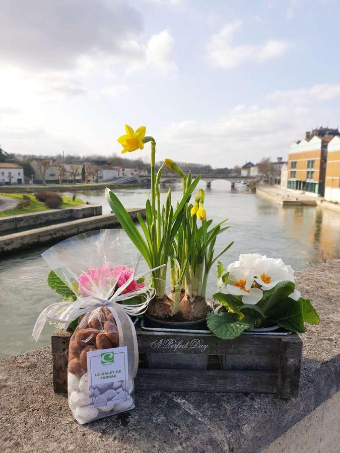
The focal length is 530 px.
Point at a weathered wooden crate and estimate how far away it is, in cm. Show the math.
Position in the image: (205, 363)
Edges: (54, 359), (299, 365)
Size in pixels = sqrt((299 - 54)^2 + (365 - 359)^2) = 245 px
Physical size: about 33.1 cm
Distance from the camera = focal length * physical size / size in pixels = 530 * 33.1 / 245 = 71.6 cm
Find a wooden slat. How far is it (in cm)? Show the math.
Position in the image: (207, 344)
Edges: (138, 342), (279, 346)
Size in pixels = sqrt((279 - 138)^2 + (346 - 342)^2) = 141 px
Physical size: about 18.6 cm
Distance from the camera = focal length * physical size / size in pixels = 530 * 18.6 / 141 = 69.9 cm
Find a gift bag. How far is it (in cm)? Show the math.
Position in the image: (97, 321)
Edges: (93, 232), (102, 417)
Size in pixels = sqrt((102 - 93)^2 + (417 - 232)^2) = 185 px
Physical size: about 24.0 cm
Distance from the camera = focal length * physical size / size in pixels = 530 * 24.0 / 185 = 68.8 cm
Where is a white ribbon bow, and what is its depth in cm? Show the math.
Position in the image: (97, 302)
Edges: (35, 323), (164, 265)
Size in pixels = sqrt((164 - 35)^2 + (323 - 265)^2) = 141 px
Physical size: about 18.6 cm
Distance from the camera = focal length * physical size / size in pixels = 530 * 18.6 / 141 = 69.9 cm
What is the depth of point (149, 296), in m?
0.731
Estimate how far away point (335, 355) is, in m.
0.845
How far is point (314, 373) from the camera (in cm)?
79.8
